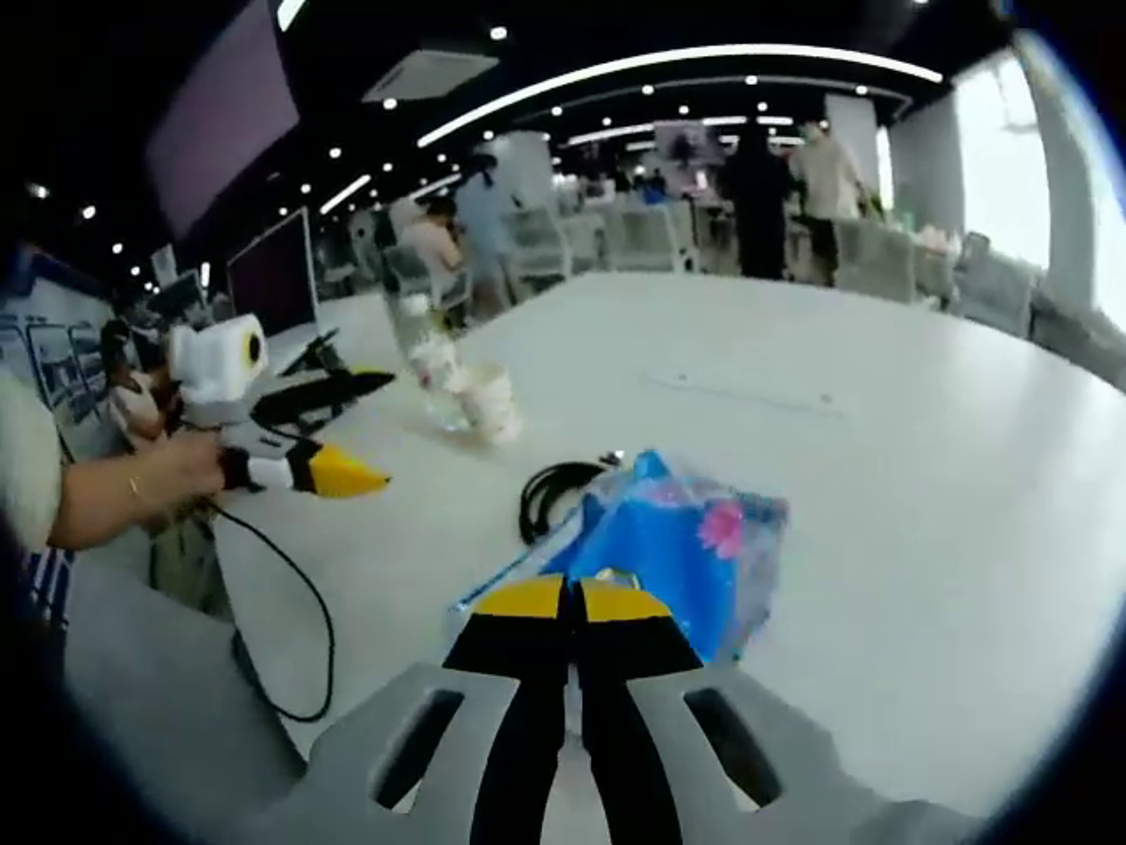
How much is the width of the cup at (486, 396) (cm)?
5.7 cm

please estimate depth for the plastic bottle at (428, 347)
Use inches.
16.3 in

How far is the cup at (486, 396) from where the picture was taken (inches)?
15.4 in

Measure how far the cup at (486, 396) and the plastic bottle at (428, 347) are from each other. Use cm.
10.0 cm

